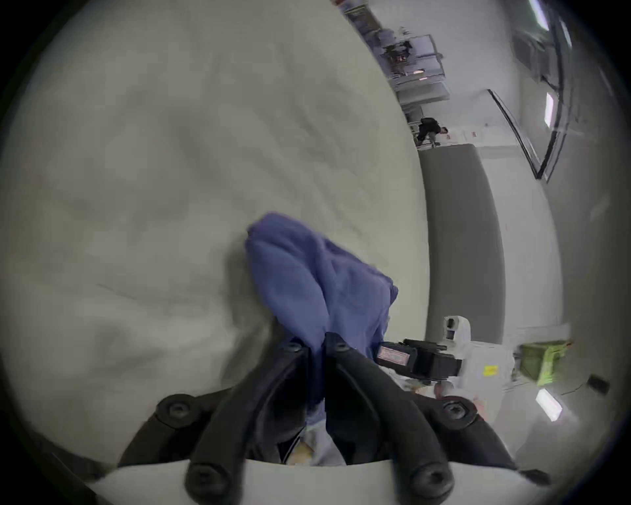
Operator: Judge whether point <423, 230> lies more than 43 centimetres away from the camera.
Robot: yes
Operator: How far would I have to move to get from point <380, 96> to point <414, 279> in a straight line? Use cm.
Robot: 65.7
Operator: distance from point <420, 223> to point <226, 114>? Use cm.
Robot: 88.9
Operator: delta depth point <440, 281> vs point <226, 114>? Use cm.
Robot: 82.7
